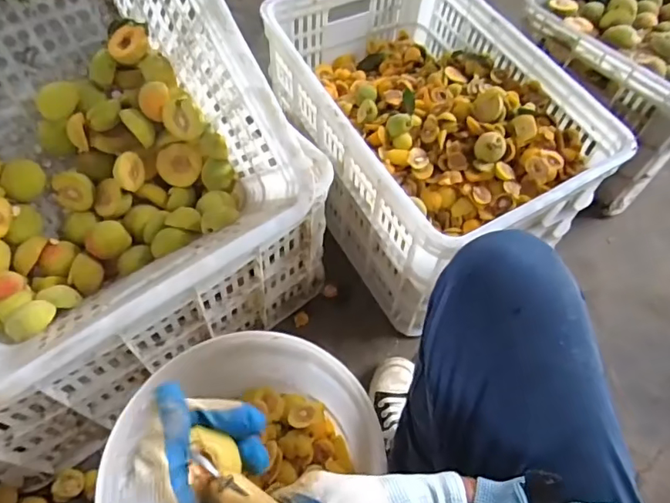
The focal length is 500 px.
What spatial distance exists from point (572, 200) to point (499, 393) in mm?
477

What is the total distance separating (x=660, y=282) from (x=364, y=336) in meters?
0.538

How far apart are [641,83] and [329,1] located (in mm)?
521

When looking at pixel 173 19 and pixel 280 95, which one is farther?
pixel 280 95

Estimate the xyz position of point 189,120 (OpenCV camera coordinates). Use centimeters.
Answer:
(-17.7, -16.1, 61.9)

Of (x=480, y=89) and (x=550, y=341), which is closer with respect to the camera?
(x=550, y=341)

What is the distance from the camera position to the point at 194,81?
0.608 meters

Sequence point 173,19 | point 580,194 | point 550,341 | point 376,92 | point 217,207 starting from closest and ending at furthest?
point 550,341, point 173,19, point 217,207, point 580,194, point 376,92

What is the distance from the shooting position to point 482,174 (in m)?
0.698

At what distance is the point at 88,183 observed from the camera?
65.1 cm

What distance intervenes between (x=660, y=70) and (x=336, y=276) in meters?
0.621

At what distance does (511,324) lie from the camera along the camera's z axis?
13.61 inches

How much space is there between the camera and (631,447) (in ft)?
2.418

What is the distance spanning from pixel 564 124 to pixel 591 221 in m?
0.316

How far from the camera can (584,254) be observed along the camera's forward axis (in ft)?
3.067

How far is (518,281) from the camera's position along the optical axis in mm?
354

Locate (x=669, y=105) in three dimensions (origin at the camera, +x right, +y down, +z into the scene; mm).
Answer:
(511, -223, 725)

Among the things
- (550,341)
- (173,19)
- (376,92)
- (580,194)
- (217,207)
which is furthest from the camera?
(376,92)

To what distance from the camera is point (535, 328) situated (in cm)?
34.3

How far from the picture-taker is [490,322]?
1.166 feet

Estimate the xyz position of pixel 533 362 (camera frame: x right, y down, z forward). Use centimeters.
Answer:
(13.7, 7.6, 33.9)

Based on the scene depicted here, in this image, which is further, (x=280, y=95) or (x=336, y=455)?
(x=280, y=95)

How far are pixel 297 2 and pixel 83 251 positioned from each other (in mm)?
492
